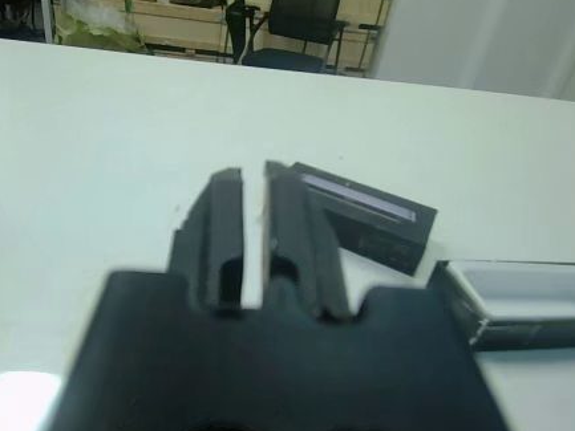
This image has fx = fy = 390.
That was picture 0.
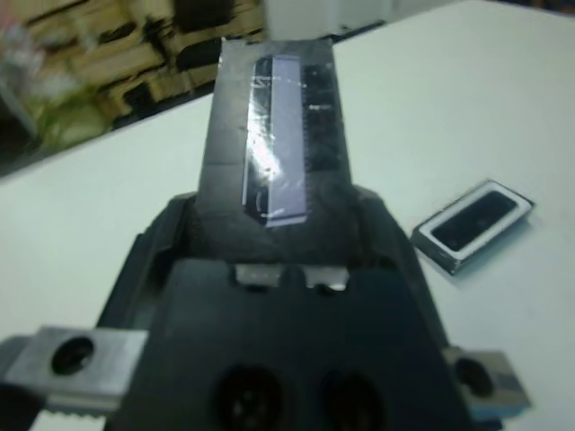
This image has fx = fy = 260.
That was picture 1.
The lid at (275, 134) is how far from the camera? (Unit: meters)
0.11 m or so.
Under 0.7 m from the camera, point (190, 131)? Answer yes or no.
Yes
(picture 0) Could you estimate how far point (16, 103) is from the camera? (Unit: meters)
I'd estimate 0.40 m.
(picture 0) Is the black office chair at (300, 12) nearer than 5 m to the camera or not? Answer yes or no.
Yes
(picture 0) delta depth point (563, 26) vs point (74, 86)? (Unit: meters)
It's 2.06 m farther away.
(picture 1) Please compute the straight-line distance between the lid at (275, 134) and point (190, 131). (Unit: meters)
They're about 0.46 m apart.
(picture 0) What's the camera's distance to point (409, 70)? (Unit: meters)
2.84 m, roughly.
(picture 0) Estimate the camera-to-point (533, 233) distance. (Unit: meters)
0.34 m, roughly.
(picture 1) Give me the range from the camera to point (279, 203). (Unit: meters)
Its depth is about 0.09 m.
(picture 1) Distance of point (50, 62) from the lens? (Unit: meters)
It's about 2.06 m away.
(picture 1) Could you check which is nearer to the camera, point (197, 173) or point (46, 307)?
Going with point (46, 307).
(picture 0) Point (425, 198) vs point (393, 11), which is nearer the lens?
Closer: point (425, 198)
